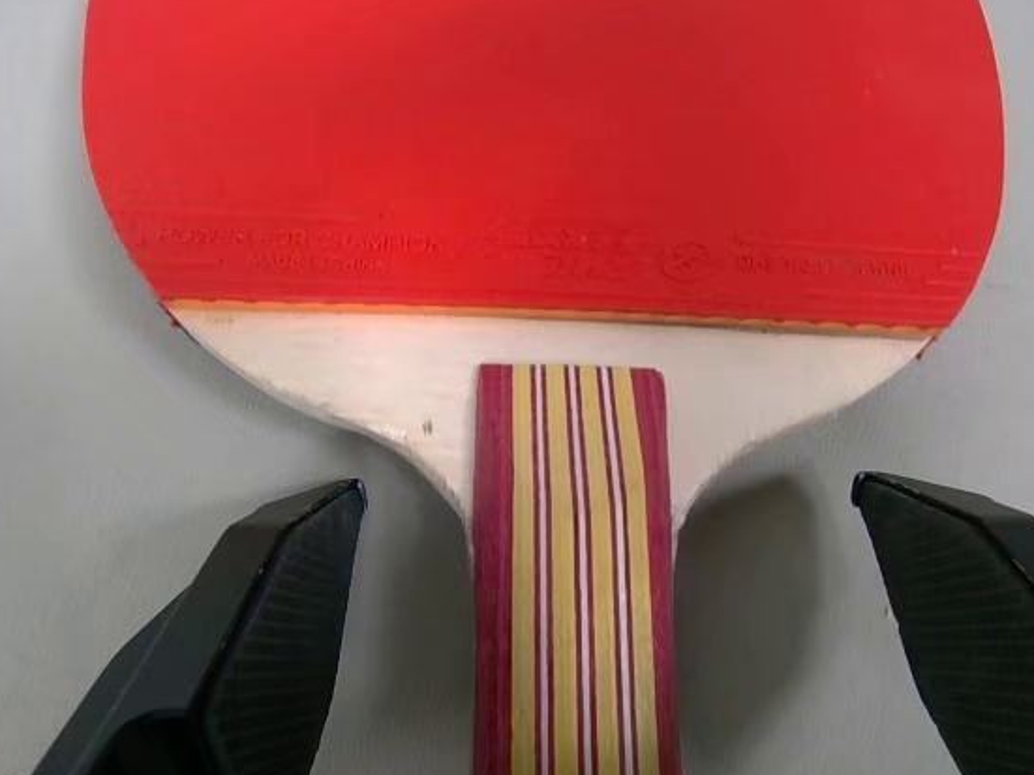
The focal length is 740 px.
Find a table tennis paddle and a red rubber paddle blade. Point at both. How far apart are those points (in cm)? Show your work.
Table tennis paddle: pixel (638, 175), depth ≈ 10.8 cm
Red rubber paddle blade: pixel (738, 156), depth ≈ 11.1 cm
Difference in the image plane ≈ 1.6 cm
Depth difference = 11.1 - 10.8 = 0.3 cm
Straight-line distance = √(difference in the image plane² + depth difference²) = √(1.6² + 0.3²) = 1.6 cm
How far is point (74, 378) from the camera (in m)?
0.110
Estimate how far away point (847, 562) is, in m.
0.111
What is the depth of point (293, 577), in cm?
7.6
